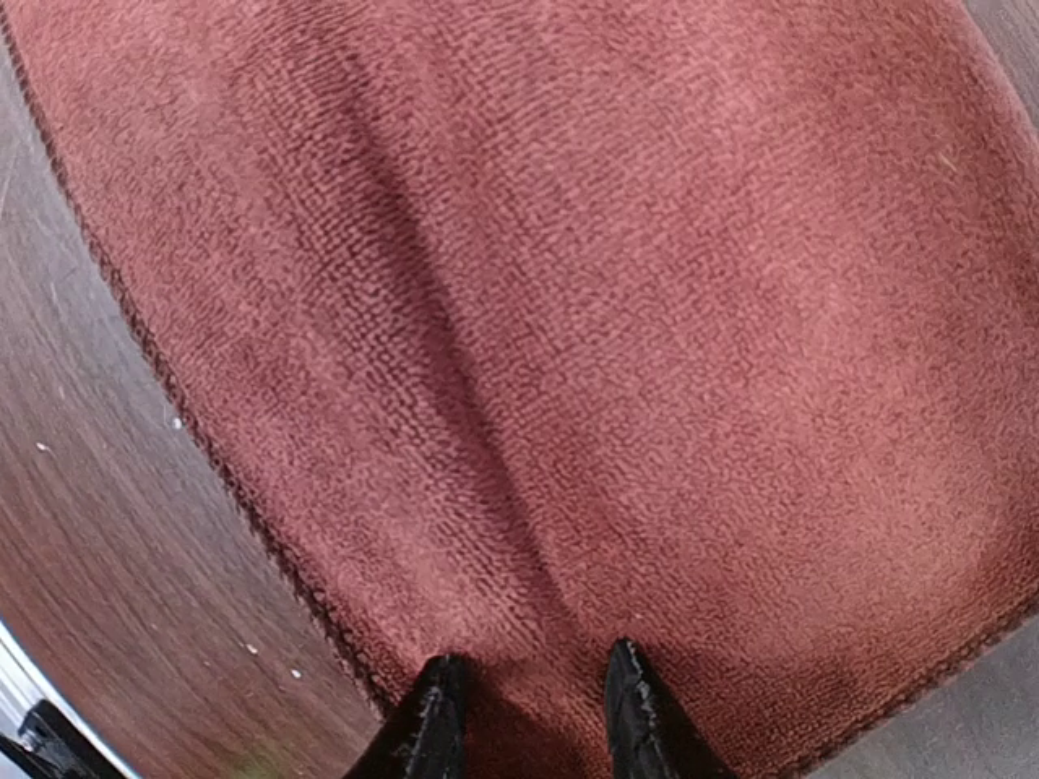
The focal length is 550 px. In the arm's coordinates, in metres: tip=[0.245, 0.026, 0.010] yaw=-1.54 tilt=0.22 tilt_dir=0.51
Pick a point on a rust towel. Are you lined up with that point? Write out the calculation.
Rust towel: pixel (575, 323)
Spot straight below the gripper: (537, 670)
Offset right in the image: about 0.007 m
Offset up in the image: about 0.065 m
Image right, in the arm's axes = (cos(yaw), sin(yaw)) = (cos(-1.54), sin(-1.54)) = (0.031, -1.000)
Image up, in the arm's axes = (-sin(yaw), cos(yaw)) = (1.000, 0.031)
Move = offset right * image right + offset up * image up = 0.007 * (0.031, -1.000) + 0.065 * (1.000, 0.031) = (0.065, -0.005) m
Goal = tip + move = (0.245, 0.026) + (0.065, -0.005) = (0.310, 0.021) m
Distance to move = sqrt(0.065^2 + (-0.005)^2) = 0.065 m
Lined up (within 0.02 m)? 0.065 >= 0.02, so no
